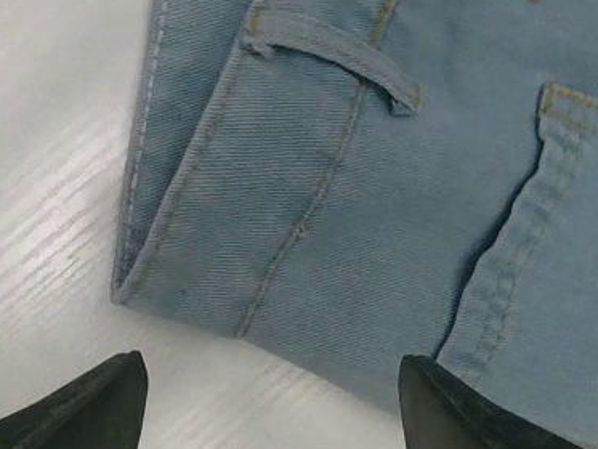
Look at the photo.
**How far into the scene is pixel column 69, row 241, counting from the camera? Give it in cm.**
20.2cm.

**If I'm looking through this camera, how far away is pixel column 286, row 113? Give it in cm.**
19.2cm.

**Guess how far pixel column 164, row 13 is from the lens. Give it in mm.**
199mm.

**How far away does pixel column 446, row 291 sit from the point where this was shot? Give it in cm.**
22.1cm.

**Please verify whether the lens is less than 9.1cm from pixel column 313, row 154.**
Nope.

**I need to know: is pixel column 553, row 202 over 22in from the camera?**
Nope.

